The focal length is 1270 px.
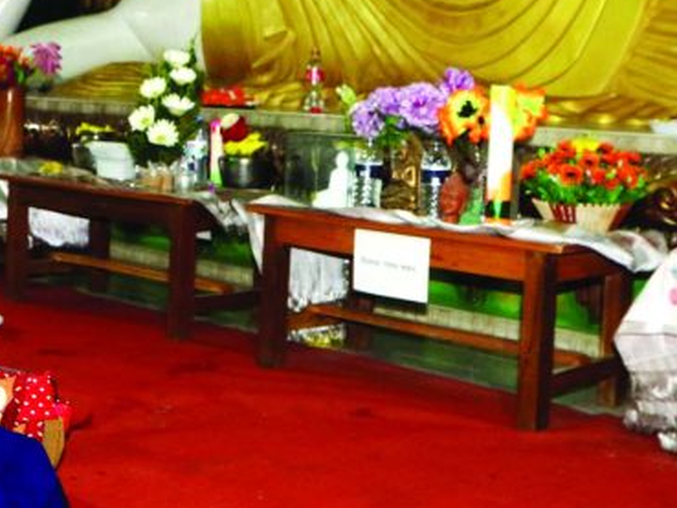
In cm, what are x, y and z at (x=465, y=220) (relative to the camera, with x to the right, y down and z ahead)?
(34, -9, 346)

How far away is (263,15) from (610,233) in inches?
113

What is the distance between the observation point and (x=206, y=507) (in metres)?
2.55

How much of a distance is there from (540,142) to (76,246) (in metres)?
2.12

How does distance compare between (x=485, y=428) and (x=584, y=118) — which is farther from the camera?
(x=584, y=118)

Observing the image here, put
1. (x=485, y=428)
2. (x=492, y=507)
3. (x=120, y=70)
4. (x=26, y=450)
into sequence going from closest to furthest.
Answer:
(x=26, y=450) → (x=492, y=507) → (x=485, y=428) → (x=120, y=70)

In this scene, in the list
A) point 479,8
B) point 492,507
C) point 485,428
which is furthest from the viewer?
point 479,8

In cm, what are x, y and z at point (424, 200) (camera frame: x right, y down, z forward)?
(24, -15, 364)

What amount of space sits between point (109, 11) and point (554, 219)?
3.58 m

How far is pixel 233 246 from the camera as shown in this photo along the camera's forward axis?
5.26 meters

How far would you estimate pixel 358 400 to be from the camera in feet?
11.4

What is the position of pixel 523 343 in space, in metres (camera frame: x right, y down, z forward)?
(0.46, 0.22, 3.24)

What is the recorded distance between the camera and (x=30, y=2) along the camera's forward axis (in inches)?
288

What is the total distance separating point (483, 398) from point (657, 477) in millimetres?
775

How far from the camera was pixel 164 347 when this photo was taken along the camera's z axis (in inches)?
161

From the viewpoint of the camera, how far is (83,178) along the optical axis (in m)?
4.65

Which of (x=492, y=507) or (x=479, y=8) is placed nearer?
(x=492, y=507)

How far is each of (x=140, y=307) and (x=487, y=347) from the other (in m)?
1.88

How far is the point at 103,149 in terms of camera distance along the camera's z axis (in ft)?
15.7

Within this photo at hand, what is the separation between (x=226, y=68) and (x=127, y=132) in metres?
1.27

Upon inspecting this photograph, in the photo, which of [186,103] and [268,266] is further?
[186,103]

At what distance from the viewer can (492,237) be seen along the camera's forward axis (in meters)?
3.25

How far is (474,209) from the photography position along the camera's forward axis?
3.52 meters
